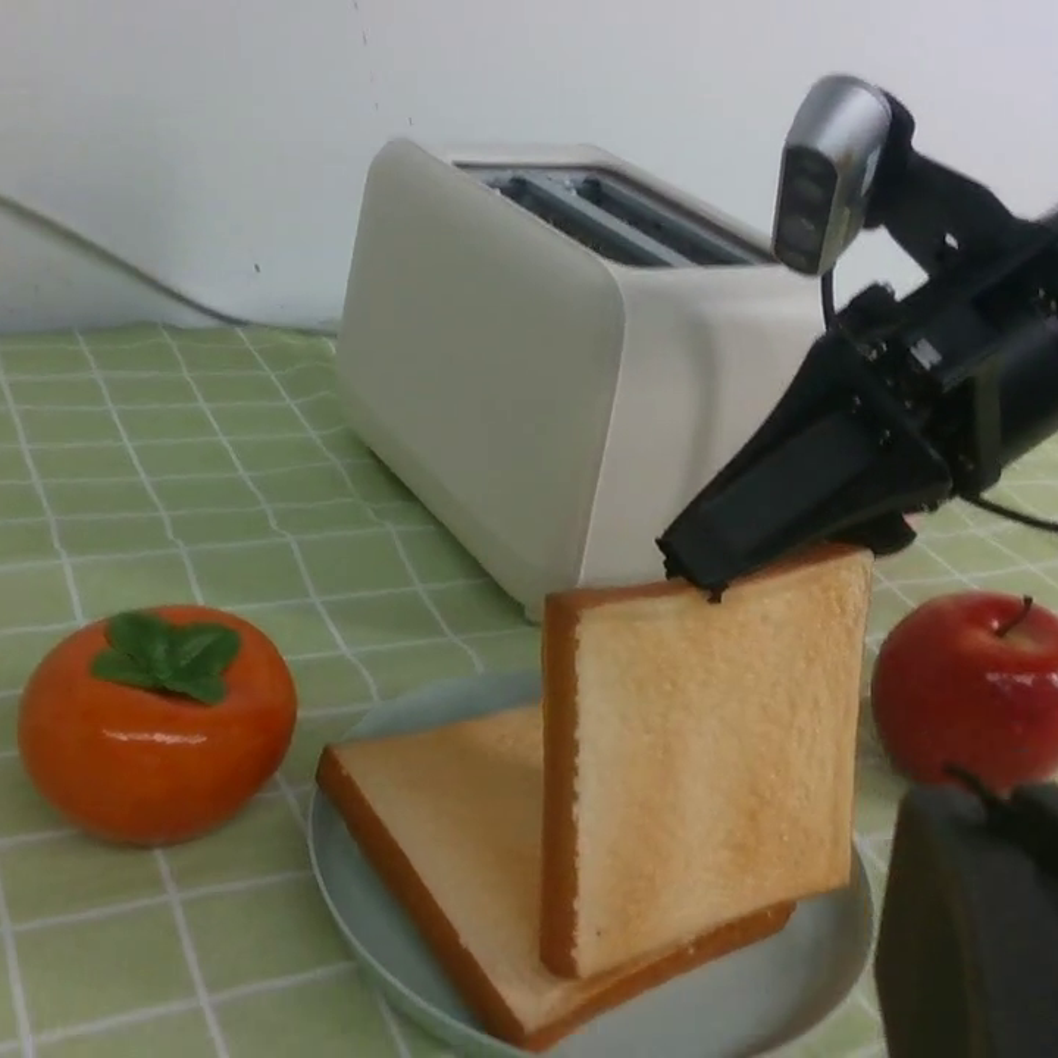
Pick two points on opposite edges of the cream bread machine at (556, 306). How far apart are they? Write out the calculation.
Physical size ~ 18.4 cm
Edges: (423, 502), (647, 174)
Apparent size = sqrt((647 - 423)**2 + (502 - 174)**2) = 397 px
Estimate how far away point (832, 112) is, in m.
0.39
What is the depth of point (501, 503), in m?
0.56
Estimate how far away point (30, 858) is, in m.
0.41
